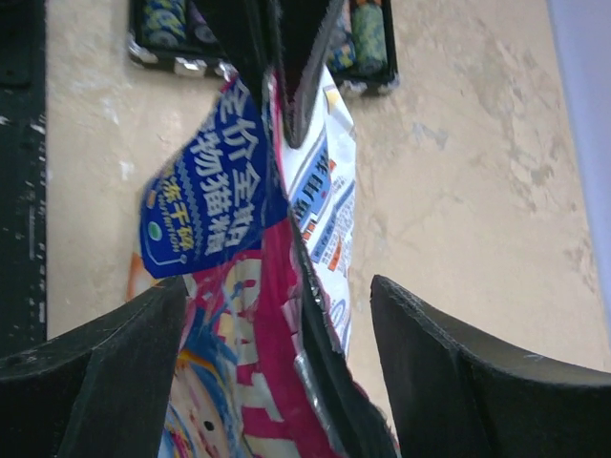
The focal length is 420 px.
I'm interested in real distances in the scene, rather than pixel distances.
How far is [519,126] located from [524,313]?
264 millimetres

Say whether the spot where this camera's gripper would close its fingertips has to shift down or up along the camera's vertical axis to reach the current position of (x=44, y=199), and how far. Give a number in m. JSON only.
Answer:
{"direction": "up", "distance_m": 0.055}

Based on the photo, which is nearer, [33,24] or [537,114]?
[33,24]

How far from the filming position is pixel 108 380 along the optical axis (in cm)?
7.9

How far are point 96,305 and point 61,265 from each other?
4.8 centimetres

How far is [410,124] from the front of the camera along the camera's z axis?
53.5cm

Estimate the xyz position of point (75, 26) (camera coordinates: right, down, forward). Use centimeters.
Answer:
(-22.9, -20.2, 39.9)

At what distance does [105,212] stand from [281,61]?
311 mm

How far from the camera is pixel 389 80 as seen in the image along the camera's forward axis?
486 mm

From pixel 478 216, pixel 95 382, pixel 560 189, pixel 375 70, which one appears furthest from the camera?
pixel 560 189

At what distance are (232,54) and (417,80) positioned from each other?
47.4 cm

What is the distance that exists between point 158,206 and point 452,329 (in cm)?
19.1

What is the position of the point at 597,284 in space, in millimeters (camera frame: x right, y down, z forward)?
(417, 80, 613)

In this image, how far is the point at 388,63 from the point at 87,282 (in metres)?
0.404

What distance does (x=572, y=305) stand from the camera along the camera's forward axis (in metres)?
0.588

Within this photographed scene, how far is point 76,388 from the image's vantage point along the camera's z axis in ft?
0.218

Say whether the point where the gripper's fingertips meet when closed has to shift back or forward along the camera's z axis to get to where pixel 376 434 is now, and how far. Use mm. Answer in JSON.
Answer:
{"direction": "back", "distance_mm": 31}

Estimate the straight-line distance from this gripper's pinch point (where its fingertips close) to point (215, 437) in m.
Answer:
0.078

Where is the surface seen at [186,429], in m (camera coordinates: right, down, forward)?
(-0.060, 0.101, 0.203)

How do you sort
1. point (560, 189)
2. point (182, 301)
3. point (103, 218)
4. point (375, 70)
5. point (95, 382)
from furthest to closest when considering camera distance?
point (560, 189)
point (375, 70)
point (103, 218)
point (182, 301)
point (95, 382)

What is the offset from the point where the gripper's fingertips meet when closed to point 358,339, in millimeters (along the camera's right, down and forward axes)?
(68, 93, 309)

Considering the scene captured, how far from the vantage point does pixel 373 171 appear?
0.502 m

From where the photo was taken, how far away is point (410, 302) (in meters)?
0.115

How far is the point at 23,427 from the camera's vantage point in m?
0.054

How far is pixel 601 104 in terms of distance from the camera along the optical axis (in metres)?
0.641

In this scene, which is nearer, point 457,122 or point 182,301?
point 182,301

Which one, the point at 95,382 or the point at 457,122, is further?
the point at 457,122
